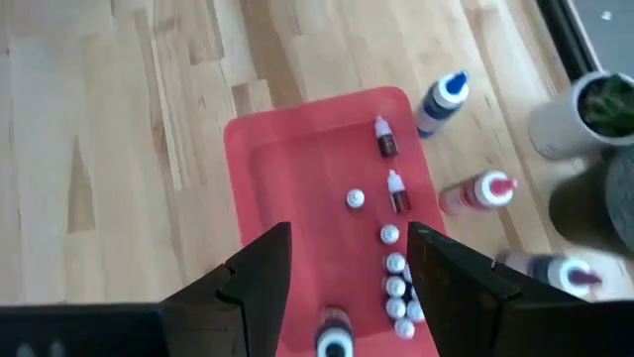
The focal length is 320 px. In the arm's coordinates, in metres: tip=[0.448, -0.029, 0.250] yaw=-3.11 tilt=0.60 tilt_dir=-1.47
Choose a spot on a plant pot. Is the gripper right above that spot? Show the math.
Plant pot: pixel (565, 139)
Where the gripper would land: (344, 251)
Error right in the picture ≈ 0.230 m
Error up in the picture ≈ 0.111 m
Picture right, in the arm's axes = (cos(yaw), sin(yaw)) = (cos(-3.11), sin(-3.11)) = (-1.000, -0.032)
Picture up, in the arm's axes = (-sin(yaw), cos(yaw)) = (0.032, -1.000)
Move = error right × picture right + error up × picture up = 0.230 × (-1.000, -0.032) + 0.111 × (0.032, -1.000) = (-0.226, -0.118) m
Target = tip + move = (0.448, -0.029) + (-0.226, -0.118) = (0.222, -0.147) m
Distance to move = √((-0.226)² + (-0.118)²) = 0.255 m
Lined up (within 0.02 m)? 0.255 ≥ 0.02, so no
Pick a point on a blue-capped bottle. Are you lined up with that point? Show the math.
Blue-capped bottle: pixel (448, 93)
Where the gripper would land: (344, 251)
Error right in the picture ≈ 0.094 m
Error up in the picture ≈ 0.136 m
Picture right, in the arm's axes = (cos(yaw), sin(yaw)) = (cos(-3.11), sin(-3.11)) = (-1.000, -0.032)
Picture up, in the arm's axes = (-sin(yaw), cos(yaw)) = (0.032, -1.000)
Move = error right × picture right + error up × picture up = 0.094 × (-1.000, -0.032) + 0.136 × (0.032, -1.000) = (-0.090, -0.139) m
Target = tip + move = (0.448, -0.029) + (-0.090, -0.139) = (0.358, -0.168) m
Distance to move = √((-0.090)² + (-0.139)²) = 0.166 m
Lined up (within 0.02 m)? 0.166 ≥ 0.02, so no
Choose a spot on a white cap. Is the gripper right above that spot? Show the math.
White cap: pixel (403, 325)
Where the gripper would land: (344, 251)
Error right in the picture ≈ 0.055 m
Error up in the picture ≈ -0.070 m
Picture right, in the arm's axes = (cos(yaw), sin(yaw)) = (cos(-3.11), sin(-3.11)) = (-1.000, -0.032)
Picture up, in the arm's axes = (-sin(yaw), cos(yaw)) = (0.032, -1.000)
Move = error right × picture right + error up × picture up = 0.055 × (-1.000, -0.032) + (-0.070) × (0.032, -1.000) = (-0.057, 0.068) m
Target = tip + move = (0.448, -0.029) + (-0.057, 0.068) = (0.391, 0.039) m
Distance to move = √((-0.057)² + 0.068²) = 0.089 m
Lined up (within 0.02 m)? 0.089 ≥ 0.02, so no
